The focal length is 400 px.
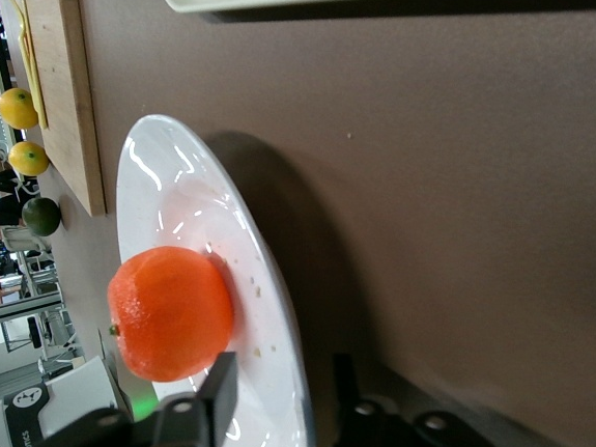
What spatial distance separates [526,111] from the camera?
3.56 inches

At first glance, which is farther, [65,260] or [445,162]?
[65,260]

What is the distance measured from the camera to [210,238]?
0.750ft

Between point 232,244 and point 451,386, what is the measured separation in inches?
4.97

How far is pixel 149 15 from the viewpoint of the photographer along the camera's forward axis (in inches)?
9.98

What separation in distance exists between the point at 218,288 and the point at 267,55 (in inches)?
4.68

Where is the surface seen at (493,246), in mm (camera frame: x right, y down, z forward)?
(51, 6, 102)

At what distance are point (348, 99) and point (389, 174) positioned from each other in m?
0.03

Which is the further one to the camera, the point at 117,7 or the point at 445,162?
the point at 117,7

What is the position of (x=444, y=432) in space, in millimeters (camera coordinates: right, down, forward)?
(38, 54, 101)

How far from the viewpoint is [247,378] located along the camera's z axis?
0.23 meters

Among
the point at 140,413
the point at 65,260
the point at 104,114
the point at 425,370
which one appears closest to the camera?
the point at 425,370

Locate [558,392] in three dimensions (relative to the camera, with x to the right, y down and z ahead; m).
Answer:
(0.065, 0.042, 0.096)

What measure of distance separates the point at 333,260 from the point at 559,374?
0.272 feet

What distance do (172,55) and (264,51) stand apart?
99 millimetres

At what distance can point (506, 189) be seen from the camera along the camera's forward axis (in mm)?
97

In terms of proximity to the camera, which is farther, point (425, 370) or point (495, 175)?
point (425, 370)

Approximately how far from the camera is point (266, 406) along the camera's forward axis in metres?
0.22

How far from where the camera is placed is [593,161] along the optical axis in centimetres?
8.2

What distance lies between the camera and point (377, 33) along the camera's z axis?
0.390 ft

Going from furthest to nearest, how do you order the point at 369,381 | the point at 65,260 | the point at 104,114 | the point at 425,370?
1. the point at 65,260
2. the point at 104,114
3. the point at 369,381
4. the point at 425,370

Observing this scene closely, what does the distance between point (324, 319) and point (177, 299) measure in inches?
3.10

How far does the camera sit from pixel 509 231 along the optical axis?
9.8cm
